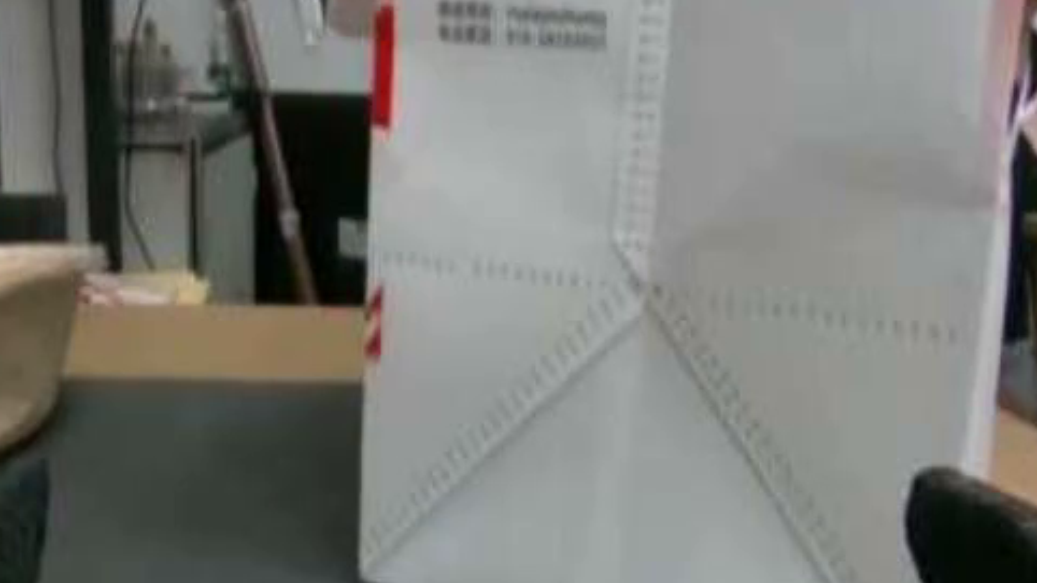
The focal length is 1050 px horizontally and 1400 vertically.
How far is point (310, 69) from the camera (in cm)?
278.2
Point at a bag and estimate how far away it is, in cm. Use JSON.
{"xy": [704, 181], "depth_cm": 30.6}
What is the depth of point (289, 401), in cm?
62.0
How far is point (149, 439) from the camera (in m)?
0.560
